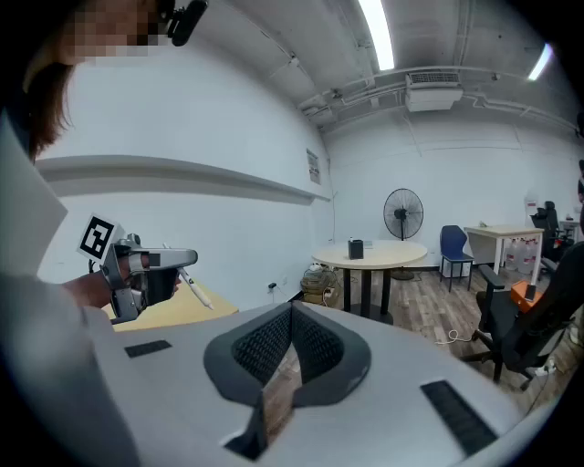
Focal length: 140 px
- the surface at (413, 171) / the small pen holder at pixel (355, 248) distance: 7.3 ft
- marker (x, y): (193, 288)
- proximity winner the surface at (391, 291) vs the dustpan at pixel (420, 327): not visible
